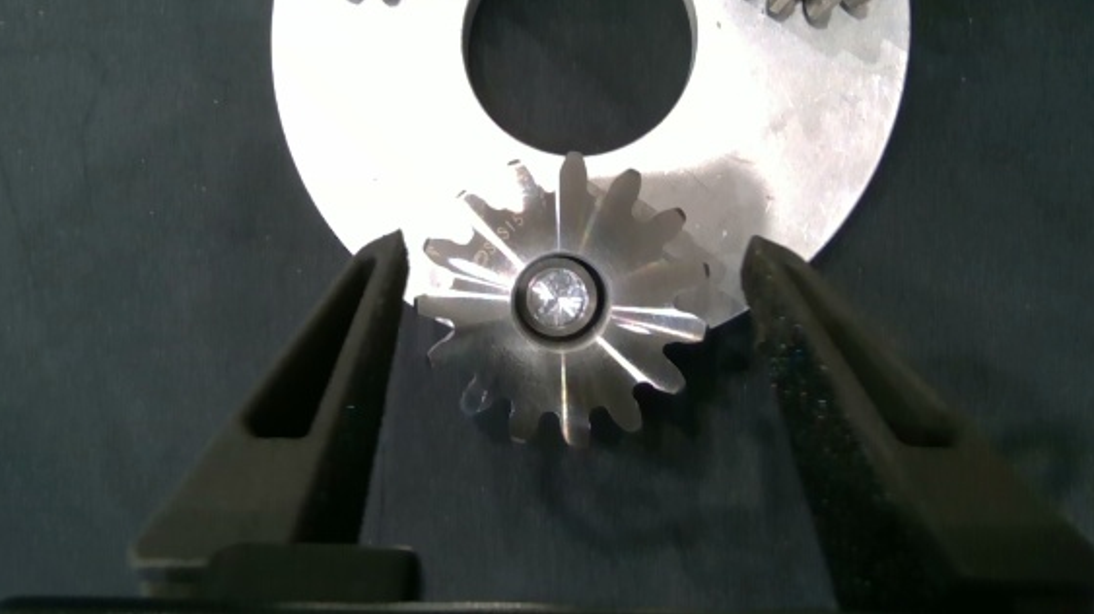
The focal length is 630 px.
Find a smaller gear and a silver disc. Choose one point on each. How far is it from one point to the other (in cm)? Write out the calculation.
Smaller gear: at (568, 282), depth ≈ 10.5 cm
Silver disc: at (758, 156), depth ≈ 13.3 cm
Offset in the image plane ≈ 5.0 cm
Depth offset = 13.3 - 10.5 = 2.8 cm
Straight-line distance = √(offset in the image plane² + depth offset²) = √(5.0² + 2.8²) = 5.7 cm
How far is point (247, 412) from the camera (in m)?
0.08
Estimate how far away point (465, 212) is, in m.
0.11
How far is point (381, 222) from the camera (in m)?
0.14
